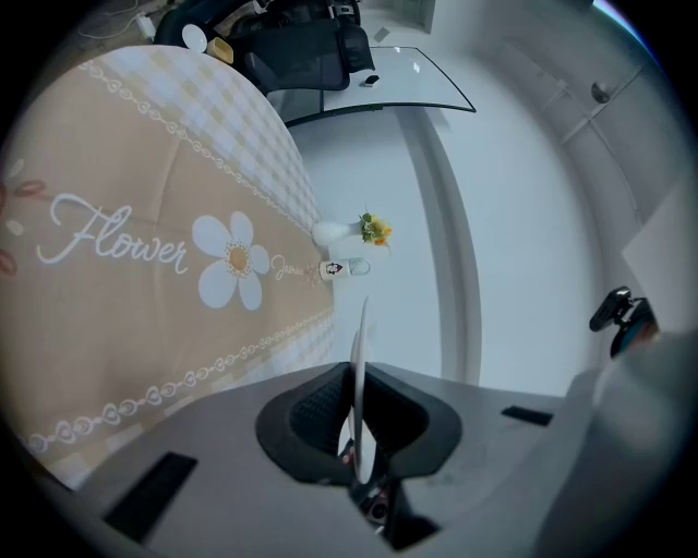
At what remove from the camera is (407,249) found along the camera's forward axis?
2.729 ft

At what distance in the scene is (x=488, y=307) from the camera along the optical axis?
0.620 m

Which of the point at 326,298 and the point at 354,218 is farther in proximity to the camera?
the point at 354,218

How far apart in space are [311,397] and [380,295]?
2.577 feet

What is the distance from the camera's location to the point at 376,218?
1.933 ft

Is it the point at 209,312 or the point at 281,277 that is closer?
the point at 209,312

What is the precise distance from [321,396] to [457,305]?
90.3cm

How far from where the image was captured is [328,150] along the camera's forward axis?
0.964 m

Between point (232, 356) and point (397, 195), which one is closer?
point (232, 356)

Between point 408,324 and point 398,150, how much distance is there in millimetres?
1073

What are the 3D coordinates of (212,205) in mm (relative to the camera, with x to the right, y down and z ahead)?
(-209, -111, 194)

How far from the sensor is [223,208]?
8.53 inches

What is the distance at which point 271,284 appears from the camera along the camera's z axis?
0.339m

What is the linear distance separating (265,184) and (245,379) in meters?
0.410

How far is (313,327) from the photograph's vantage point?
54.4 centimetres

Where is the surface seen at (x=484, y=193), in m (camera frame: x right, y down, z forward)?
(0.705, -0.447, 0.661)

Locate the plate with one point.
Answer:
(359, 359)

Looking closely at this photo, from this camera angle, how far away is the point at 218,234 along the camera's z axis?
21.0 cm
